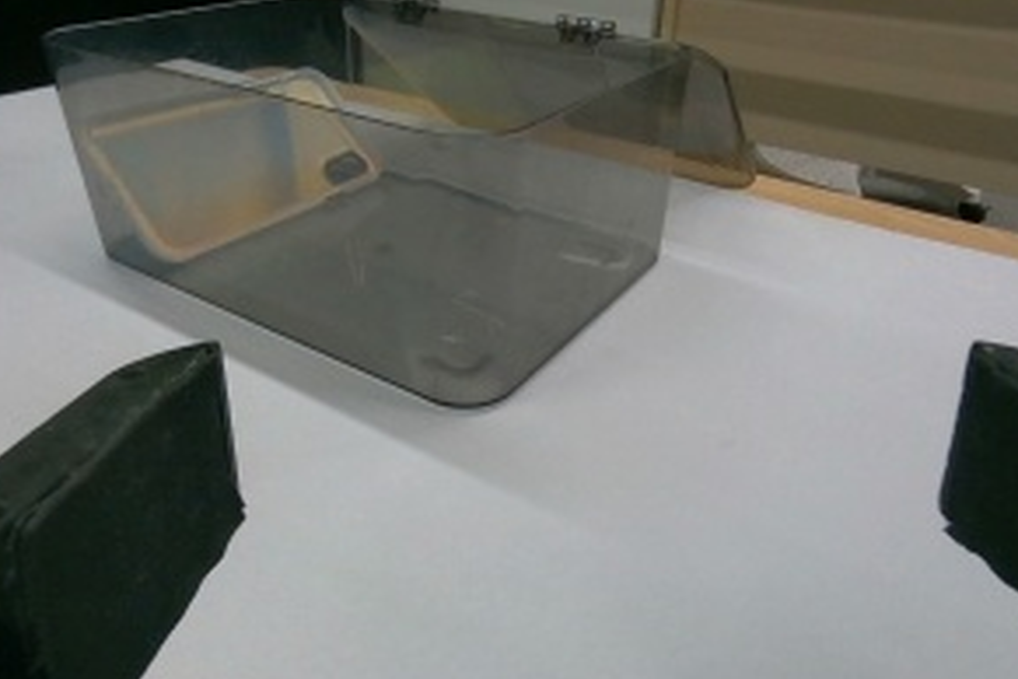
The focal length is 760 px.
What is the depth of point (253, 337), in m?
0.300
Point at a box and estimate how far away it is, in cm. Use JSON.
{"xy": [376, 166], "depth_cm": 23.1}
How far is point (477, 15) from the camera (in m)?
0.381
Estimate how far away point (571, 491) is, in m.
0.234
